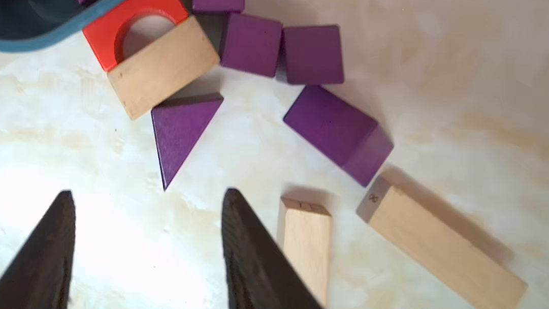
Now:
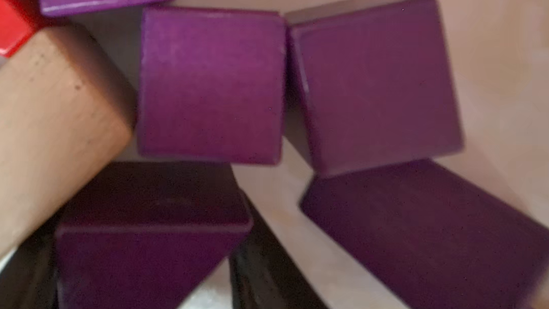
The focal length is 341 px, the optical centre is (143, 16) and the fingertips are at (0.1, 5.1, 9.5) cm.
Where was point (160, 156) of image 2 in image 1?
[229, 68]
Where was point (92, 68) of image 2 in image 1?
[208, 32]
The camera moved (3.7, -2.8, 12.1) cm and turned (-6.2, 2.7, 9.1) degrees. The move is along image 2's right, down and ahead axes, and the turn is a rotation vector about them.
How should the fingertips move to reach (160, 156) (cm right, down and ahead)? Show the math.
Same point in image 1: (229, 68)
Lens distortion: small
Corrected for the turn = (229, 68) rotated by (6.2, -2.7, -9.1) degrees = (216, 18)
Parallax in y = 18 - 156 = -138 px
Pixels from centre = 18 - 16 = 2 px
Depth = (focal length * move down - pixels from centre * move ahead) / parallax = (341 * (-2.8) - 2 * 12.1) / (-138) = (-954.8 - 24.2) / (-138) = -979 / (-138) = 7.1 cm
Right of the camera: about 0.3 cm
Down from the camera: about 2.7 cm
From the fingertips = (right, down, depth) - fingertips = (0.3, 2.7, 7.1) - (0.1, 5.1, 9.5) = (0.2, -2.4, -2.4) cm
Is that point where the fingertips would close? no
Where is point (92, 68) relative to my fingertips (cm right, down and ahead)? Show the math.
Same point in image 1: (208, 32)
Lens distortion: small
Corrected for the turn = (208, 32) rotated by (6.2, -2.7, -9.1) degrees = (190, -14)
Parallax in x = 190 - 92 = 98 px
Pixels from centre = 190 - 143 = 47 px
Depth = (focal length * move right - pixels from centre * move ahead) / parallax = (341 * 3.7 - 47 * 12.1) / 98 = (1261.7 - 568.7) / 98 = 693 / 98 = 7.1 cm
Right of the camera = (x - centre x) * depth / focal length = (92 - 143) * 7.1 / 341 = -1.1 cm
Down from the camera = (y - centre y) * depth / focal length = (68 - 16) * 7.1 / 341 = 1.1 cm
From the fingertips = (right, down, depth) - fingertips = (-1.1, 1.1, 7.1) - (0.1, 5.1, 9.5) = (-1.2, -4.0, -2.4) cm
Is that point where the fingertips would close? no
